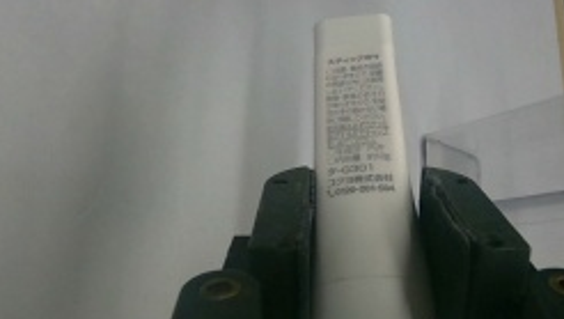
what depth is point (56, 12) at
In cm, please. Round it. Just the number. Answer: 15
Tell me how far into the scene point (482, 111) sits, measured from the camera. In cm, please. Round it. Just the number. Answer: 30
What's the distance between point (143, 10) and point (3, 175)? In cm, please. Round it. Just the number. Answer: 7
